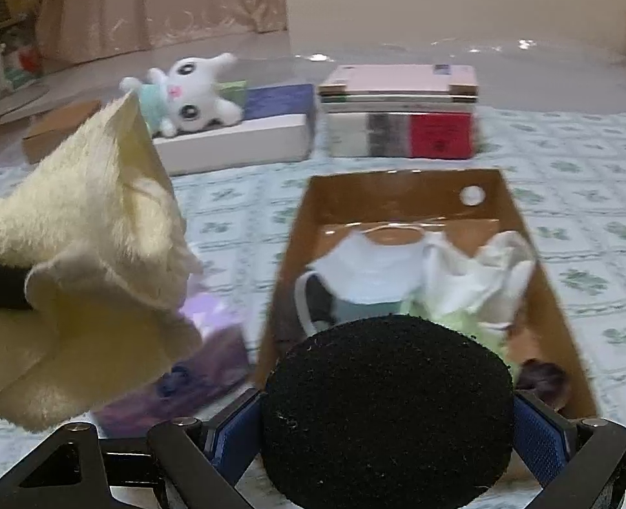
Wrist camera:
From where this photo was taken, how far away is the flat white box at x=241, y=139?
about 0.728 m
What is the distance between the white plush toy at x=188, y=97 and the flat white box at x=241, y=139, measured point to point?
about 0.110 m
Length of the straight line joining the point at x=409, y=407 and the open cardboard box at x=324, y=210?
about 0.450 m
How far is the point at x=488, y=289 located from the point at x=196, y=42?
about 2.140 m
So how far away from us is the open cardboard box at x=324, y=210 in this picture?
about 0.560 m
